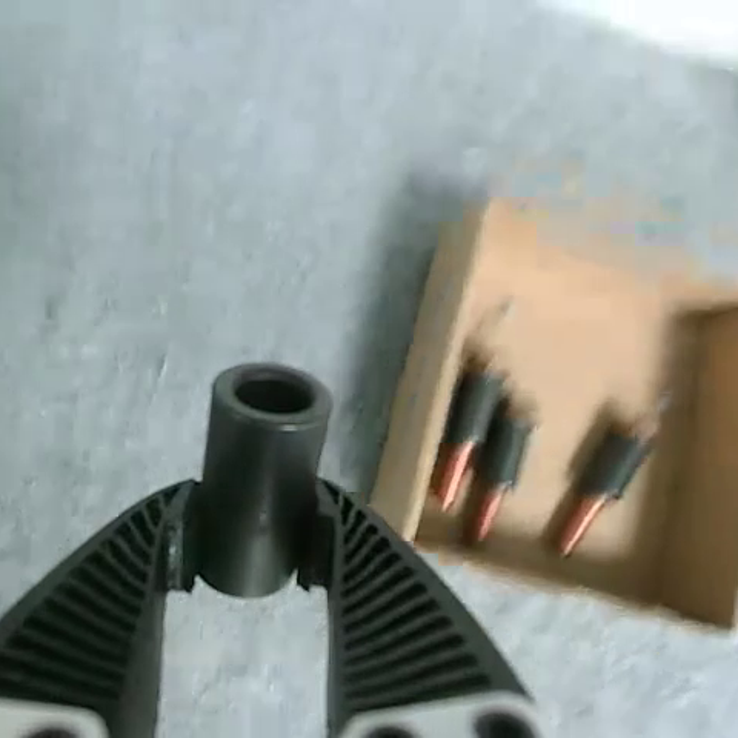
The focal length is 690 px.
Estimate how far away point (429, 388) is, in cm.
28.0
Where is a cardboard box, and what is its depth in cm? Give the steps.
Position in the image: (606, 331)
Opposite edges: (551, 584), (631, 249)
Span in pixels = sqrt((631 - 551)^2 + (584 - 249)^2) = 344 px
Actual span: about 16.6 cm
Depth = focal length * actual span / span in pixels = 690 * 16.6 / 344 = 33.3 cm
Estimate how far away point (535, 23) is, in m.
0.357
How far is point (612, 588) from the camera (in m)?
0.321
